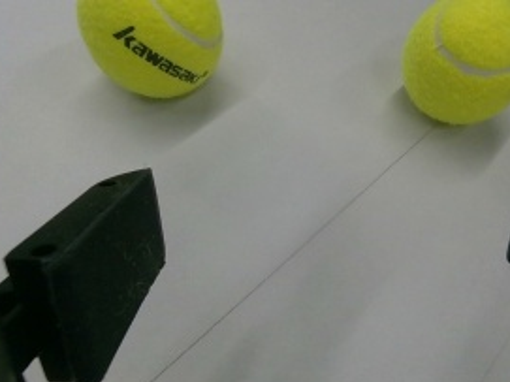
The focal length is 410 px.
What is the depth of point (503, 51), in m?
0.187
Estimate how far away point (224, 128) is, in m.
0.215
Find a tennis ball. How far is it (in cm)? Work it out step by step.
Location: (151, 38)
Edge pixels: (89, 48), (221, 48)
Span in the image = 221 − 89 = 132 px
Physical span ≈ 5.9 cm
Distance from the camera = focal length × physical span ÷ span in the image = 410 × 5.9 ÷ 132 = 18.3 cm
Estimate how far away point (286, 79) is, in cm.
24.0
